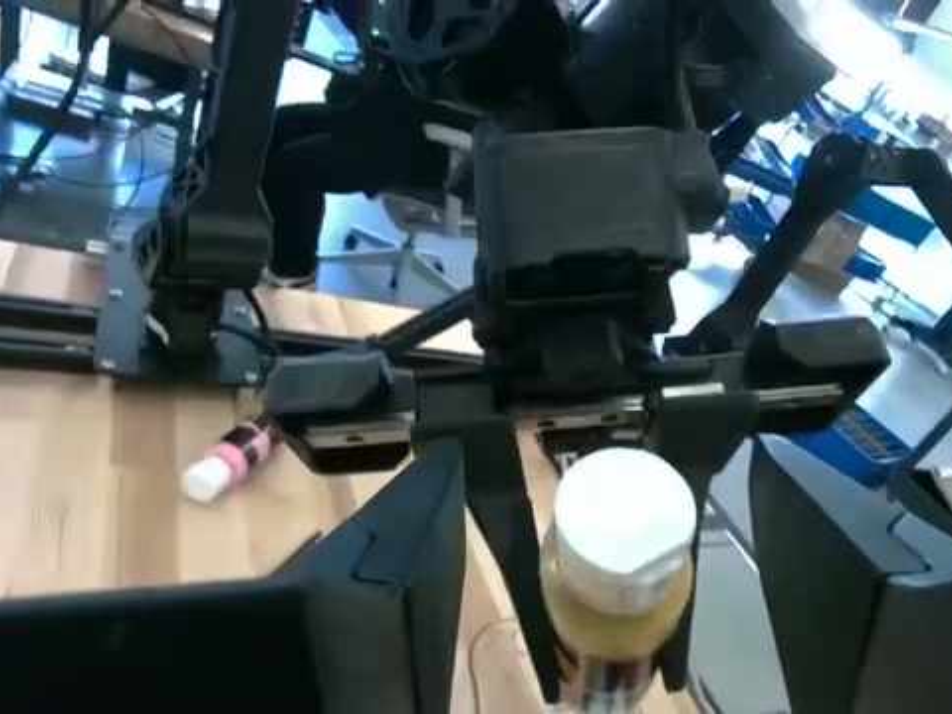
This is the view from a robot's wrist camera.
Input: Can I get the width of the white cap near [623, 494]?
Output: approx. 25 mm
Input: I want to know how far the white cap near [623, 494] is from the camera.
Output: approx. 121 mm
